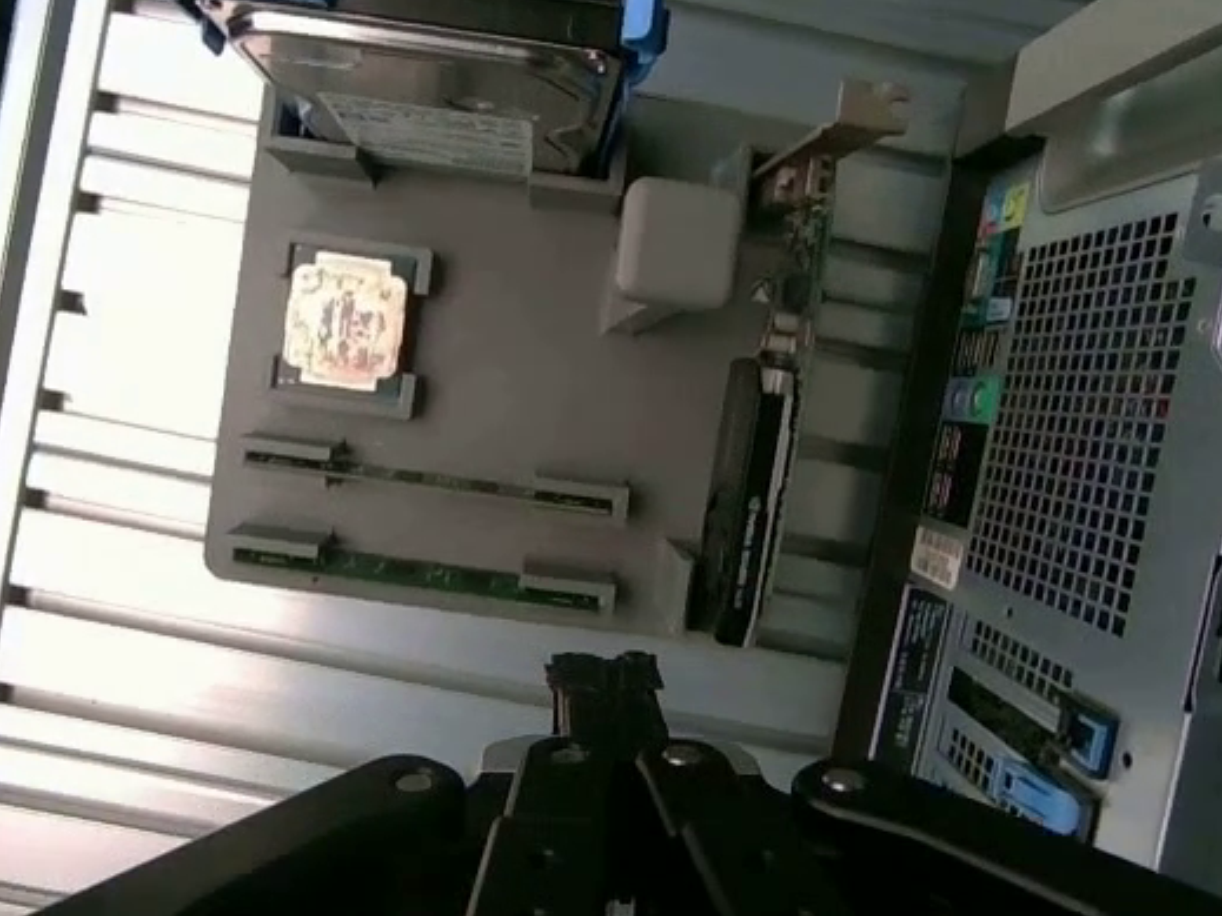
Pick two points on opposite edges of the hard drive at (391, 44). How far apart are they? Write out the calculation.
Actual size ≈ 10.9 cm
Edge pixels: (189, 10), (632, 86)
Size in the image = √((632 − 189)² + (86 − 10)²) = 449 px
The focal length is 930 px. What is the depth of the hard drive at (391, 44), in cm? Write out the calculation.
Distance = focal length × actual size ÷ size in the image = 930 × 10.9 ÷ 449 = 22.6 cm
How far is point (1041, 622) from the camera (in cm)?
26.3
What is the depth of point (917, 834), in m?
0.090
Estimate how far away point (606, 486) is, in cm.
34.0
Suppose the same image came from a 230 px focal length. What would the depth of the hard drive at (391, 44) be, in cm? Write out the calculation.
Distance = focal length × actual size ÷ size in the image = 230 × 10.9 ÷ 449 = 5.6 cm
